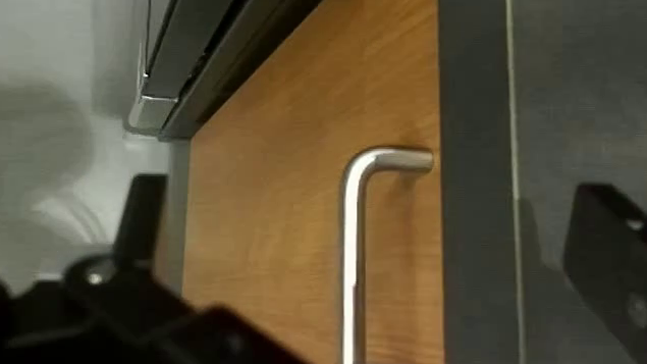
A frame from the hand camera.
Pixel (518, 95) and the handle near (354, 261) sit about 4.2 inches from each other.
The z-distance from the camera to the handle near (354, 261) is 10.8 inches.
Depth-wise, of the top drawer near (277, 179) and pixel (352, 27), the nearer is pixel (352, 27).
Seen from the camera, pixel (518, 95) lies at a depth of 7.4 inches.
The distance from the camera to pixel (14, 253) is 38.8 inches.
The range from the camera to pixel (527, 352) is 7.1 inches.
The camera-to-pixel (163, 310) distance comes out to 4.1 inches.
